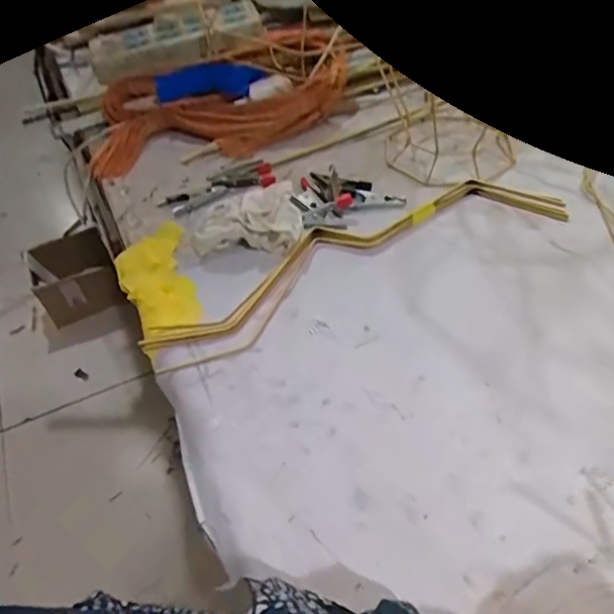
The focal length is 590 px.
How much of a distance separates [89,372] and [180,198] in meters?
1.037

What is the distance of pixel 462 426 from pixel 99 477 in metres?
1.080

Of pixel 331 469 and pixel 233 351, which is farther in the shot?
pixel 233 351

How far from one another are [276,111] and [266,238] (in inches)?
8.15

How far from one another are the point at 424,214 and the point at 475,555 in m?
0.335

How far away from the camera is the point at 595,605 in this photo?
337 millimetres

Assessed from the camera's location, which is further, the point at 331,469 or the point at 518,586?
the point at 331,469

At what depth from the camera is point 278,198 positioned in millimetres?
571

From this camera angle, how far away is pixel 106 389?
1.515m

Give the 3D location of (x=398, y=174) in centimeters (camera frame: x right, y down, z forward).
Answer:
(10.1, -14.7, 65.0)

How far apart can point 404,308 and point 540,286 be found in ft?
0.397

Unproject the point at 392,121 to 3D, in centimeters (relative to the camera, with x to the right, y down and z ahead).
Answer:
(10.6, -23.0, 72.7)

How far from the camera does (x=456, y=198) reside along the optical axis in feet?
1.990

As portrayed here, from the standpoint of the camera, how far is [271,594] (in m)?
0.294

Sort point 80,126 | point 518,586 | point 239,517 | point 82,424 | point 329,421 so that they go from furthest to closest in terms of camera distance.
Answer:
point 82,424, point 80,126, point 329,421, point 239,517, point 518,586

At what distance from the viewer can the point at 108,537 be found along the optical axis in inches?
49.72

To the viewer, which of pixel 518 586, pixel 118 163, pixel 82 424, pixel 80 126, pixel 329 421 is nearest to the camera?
pixel 518 586

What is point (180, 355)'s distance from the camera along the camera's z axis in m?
0.488

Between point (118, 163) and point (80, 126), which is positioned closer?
point (118, 163)

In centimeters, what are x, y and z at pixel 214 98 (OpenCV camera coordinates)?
(-11.8, -26.6, 74.8)

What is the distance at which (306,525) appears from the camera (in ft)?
1.259

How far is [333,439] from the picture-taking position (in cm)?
42.8

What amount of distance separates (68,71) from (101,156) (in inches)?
13.81
